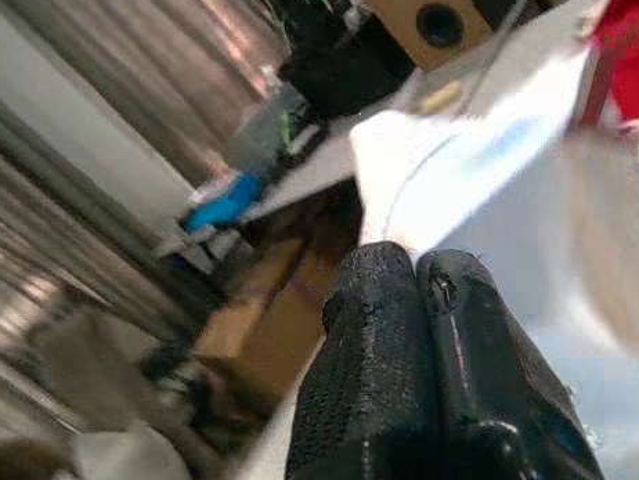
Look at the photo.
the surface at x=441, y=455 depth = 2.4 in
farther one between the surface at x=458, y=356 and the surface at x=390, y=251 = the surface at x=390, y=251
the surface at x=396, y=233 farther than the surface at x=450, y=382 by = 1.6 in
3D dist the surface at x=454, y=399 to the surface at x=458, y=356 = 0.2 in
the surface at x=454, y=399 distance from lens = 2.4 in
